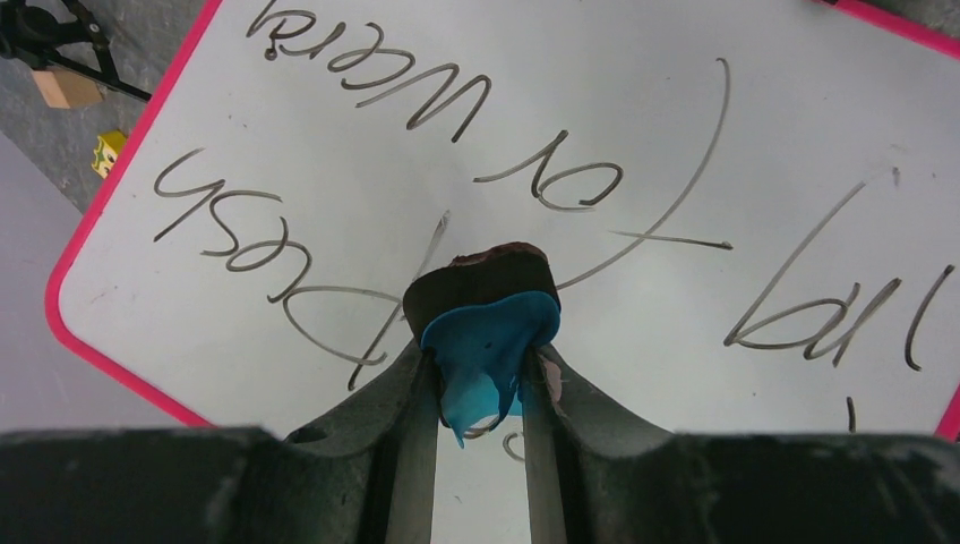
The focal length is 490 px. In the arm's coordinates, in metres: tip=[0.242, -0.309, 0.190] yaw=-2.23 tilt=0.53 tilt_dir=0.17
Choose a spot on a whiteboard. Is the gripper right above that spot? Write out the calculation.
Whiteboard: at (742, 124)
Where the gripper would land: (541, 248)
Gap right in the picture ≈ 0.065 m
Gap up in the picture ≈ 0.043 m
Picture right, in the arm's axes = (cos(yaw), sin(yaw)) = (cos(-2.23), sin(-2.23)) = (-0.612, -0.790)
Picture up, in the arm's axes = (-sin(yaw), cos(yaw)) = (0.790, -0.612)
Move = gap right × picture right + gap up × picture up = 0.065 × (-0.612, -0.790) + 0.043 × (0.790, -0.612) = (-0.006, -0.078) m
New position = tip + move = (0.242, -0.309) + (-0.006, -0.078) = (0.236, -0.387) m
Length of the move = √((-0.006)² + (-0.078)²) = 0.078 m
Lined up (within 0.02 m)? 0.078 ≥ 0.02, so no
